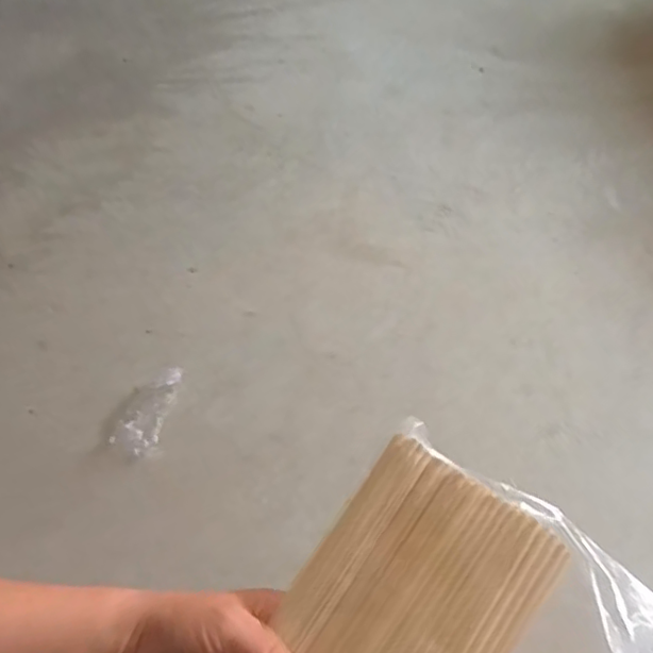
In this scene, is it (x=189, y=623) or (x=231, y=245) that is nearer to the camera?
(x=189, y=623)

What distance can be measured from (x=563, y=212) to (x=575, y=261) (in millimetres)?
168

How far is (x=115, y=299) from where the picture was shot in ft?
5.626

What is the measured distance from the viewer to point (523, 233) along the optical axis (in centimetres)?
175.0

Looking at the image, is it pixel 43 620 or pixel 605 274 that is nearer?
pixel 43 620

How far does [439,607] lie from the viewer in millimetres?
339

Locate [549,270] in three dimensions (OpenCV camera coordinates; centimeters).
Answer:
(63.3, -15.9, 173.6)

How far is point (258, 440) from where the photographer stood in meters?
1.485

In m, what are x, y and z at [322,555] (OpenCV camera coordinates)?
(-0.002, 0.134, 0.361)

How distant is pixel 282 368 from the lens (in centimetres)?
157.9

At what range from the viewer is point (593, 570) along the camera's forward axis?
1.071ft

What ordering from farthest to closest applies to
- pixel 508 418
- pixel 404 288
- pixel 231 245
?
pixel 231 245 → pixel 404 288 → pixel 508 418

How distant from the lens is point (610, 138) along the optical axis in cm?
195.7

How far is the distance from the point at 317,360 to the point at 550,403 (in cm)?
57.9

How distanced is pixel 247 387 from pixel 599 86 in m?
1.494

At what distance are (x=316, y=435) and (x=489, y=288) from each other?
0.657 m

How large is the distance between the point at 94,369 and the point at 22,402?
7.36 inches

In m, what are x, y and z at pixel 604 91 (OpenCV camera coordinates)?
(0.908, -0.766, 1.982)

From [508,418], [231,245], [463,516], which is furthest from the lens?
[231,245]

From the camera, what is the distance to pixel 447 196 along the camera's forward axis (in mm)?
1702

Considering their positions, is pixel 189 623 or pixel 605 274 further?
pixel 605 274

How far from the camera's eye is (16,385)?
1583 millimetres

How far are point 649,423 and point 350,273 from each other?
0.829m
